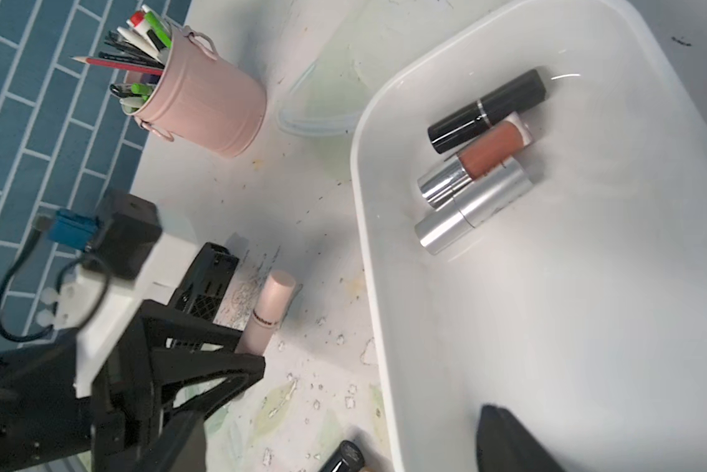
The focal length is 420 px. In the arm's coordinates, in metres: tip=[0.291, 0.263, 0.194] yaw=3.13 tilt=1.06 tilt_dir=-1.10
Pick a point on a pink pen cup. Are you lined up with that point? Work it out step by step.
Pink pen cup: pixel (206, 105)
Spot straight below the gripper: (552, 409)
Gap right in the image ~ -0.256 m
Gap up in the image ~ 0.248 m
Image right, in the arm's axes = (cos(yaw), sin(yaw)) = (cos(3.13), sin(3.13)) = (-1.000, 0.012)
Image up, in the arm's axes = (-sin(yaw), cos(yaw)) = (-0.012, -1.000)
Move = gap right * image right + gap up * image up = -0.256 * (-1.000, 0.012) + 0.248 * (-0.012, -1.000) = (0.253, -0.251) m
Goal = tip + move = (0.291, 0.263) + (0.253, -0.251) = (0.544, 0.012) m
Distance to move = sqrt(0.253**2 + (-0.251)**2) = 0.356 m
Lined up (within 0.02 m)? 0.356 >= 0.02, so no
